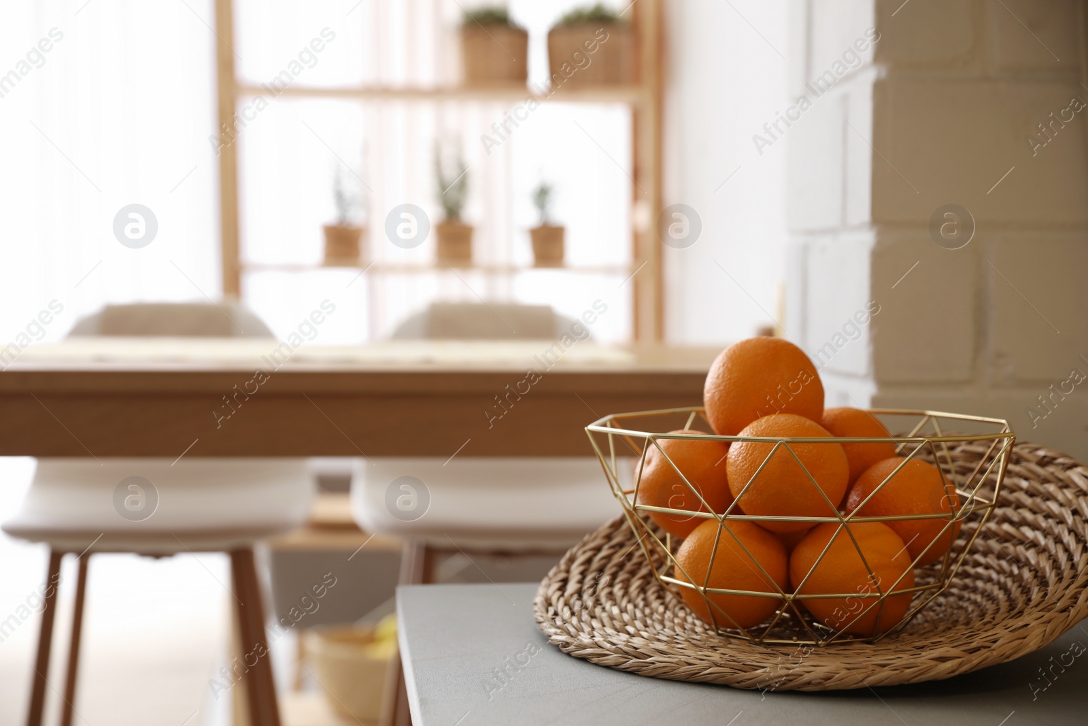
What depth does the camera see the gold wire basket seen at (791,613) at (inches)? 43.1in
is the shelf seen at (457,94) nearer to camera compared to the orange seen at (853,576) no
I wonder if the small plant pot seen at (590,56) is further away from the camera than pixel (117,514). yes
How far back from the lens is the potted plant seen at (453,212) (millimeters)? 2804mm
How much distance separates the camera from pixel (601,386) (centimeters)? 144.8cm
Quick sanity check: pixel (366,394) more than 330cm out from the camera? no
